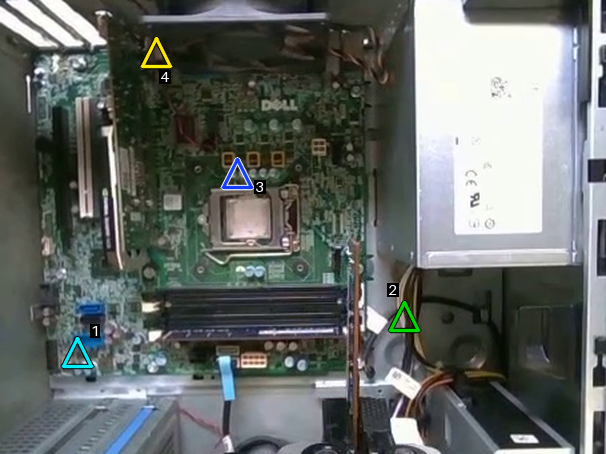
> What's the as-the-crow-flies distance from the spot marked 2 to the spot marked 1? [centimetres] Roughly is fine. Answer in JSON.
{"answer_cm": 25}
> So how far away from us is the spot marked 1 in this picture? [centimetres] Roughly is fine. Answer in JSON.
{"answer_cm": 40}
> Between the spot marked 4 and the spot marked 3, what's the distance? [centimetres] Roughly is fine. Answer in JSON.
{"answer_cm": 10}
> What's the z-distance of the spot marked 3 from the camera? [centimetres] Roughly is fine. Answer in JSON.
{"answer_cm": 40}
